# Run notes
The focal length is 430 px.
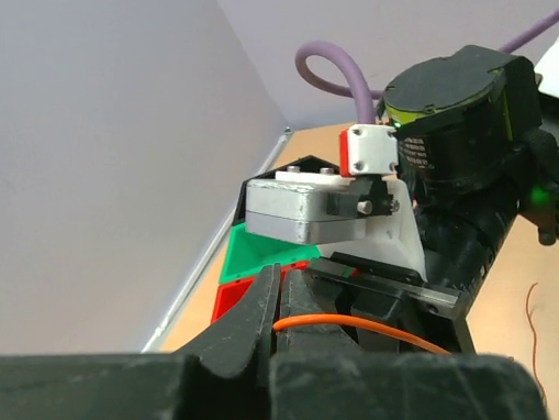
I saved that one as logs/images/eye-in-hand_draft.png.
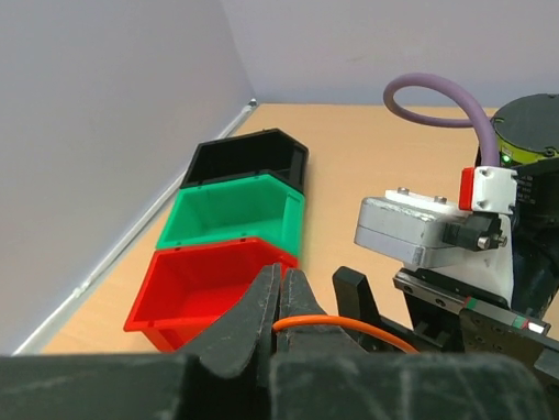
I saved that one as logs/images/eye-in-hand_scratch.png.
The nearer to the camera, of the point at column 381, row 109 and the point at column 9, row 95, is the point at column 9, row 95.
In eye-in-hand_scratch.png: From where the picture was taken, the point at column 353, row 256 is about 56cm away.
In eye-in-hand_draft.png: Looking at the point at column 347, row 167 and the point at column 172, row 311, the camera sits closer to the point at column 347, row 167.
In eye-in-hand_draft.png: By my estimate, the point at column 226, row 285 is 61cm from the camera.
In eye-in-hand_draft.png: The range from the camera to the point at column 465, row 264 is 21cm.
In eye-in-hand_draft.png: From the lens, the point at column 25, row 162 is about 60cm away.
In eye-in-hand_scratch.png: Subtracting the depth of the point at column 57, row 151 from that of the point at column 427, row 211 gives -44cm.
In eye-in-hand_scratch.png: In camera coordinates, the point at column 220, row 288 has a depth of 58cm.
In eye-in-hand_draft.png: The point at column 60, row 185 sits 63cm from the camera.
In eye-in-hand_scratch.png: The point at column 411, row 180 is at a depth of 63cm.
